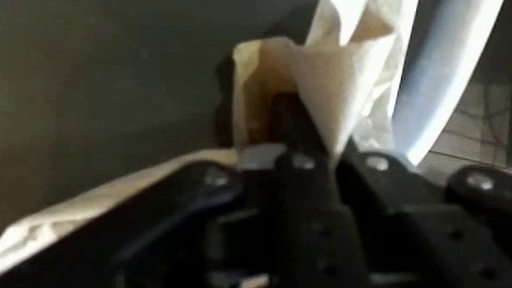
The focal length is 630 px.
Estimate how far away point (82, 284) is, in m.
0.091
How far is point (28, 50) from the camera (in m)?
0.178
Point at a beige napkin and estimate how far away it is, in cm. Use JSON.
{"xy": [340, 69], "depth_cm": 13.8}
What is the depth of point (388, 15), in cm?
14.6
